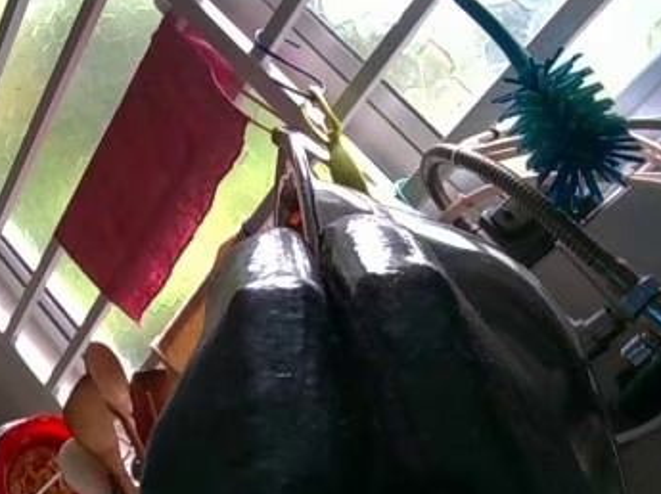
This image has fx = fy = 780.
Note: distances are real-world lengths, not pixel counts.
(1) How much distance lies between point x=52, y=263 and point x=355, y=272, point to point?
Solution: roughly 0.990 m
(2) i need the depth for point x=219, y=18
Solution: The depth is 0.758 m.
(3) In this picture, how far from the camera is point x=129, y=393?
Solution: Roughly 0.882 m.
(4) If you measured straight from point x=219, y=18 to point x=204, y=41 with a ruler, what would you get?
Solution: It comes to 0.027 m.
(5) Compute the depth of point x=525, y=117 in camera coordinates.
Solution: I'd estimate 0.453 m.
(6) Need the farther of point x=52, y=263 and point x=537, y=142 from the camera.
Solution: It's point x=52, y=263.
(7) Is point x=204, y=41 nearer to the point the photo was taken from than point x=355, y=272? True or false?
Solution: false
